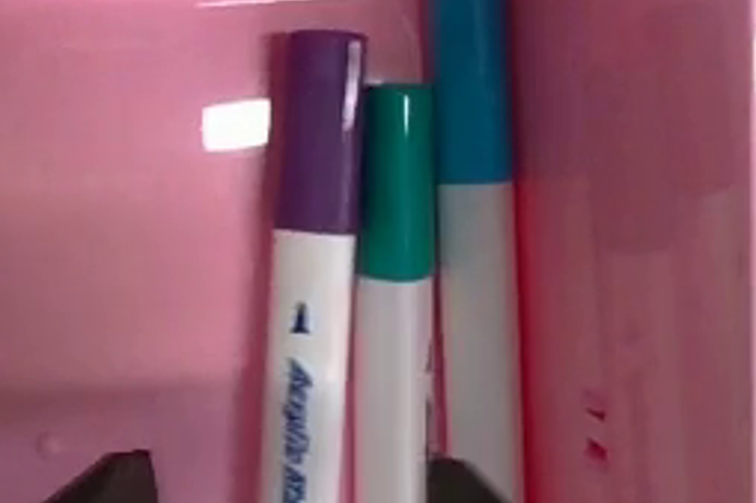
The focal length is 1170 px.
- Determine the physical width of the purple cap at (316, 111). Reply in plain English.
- Roughly 1.2 centimetres.
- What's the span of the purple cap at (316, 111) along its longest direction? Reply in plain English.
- It's 3.0 centimetres long.
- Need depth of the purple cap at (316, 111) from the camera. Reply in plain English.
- Roughly 17.6 centimetres from the viewpoint.
